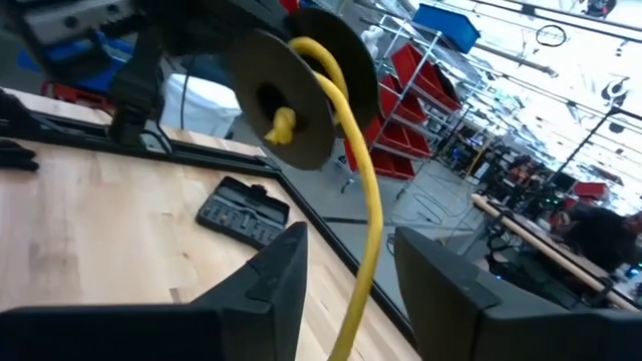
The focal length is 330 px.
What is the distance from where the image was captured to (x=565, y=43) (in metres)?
3.644

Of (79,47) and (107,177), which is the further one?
(107,177)

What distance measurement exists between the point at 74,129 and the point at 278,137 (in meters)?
0.583

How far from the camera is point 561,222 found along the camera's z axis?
2538mm

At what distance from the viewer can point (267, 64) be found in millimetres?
133

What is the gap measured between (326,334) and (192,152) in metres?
0.487

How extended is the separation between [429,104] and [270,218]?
10.323ft

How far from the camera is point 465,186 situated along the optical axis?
4.771 m

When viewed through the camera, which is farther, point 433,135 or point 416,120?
point 433,135

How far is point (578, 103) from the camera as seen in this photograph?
4.015 meters

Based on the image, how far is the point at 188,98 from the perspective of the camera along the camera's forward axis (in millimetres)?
1660

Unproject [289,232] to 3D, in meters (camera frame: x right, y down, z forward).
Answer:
(-0.010, 0.015, 0.097)

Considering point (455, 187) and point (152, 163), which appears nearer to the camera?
point (152, 163)

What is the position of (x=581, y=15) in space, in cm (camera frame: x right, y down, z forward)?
(243.7, -157.1, 303.1)

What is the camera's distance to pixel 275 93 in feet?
0.455

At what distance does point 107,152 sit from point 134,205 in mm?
153

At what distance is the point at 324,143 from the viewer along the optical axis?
0.458 feet
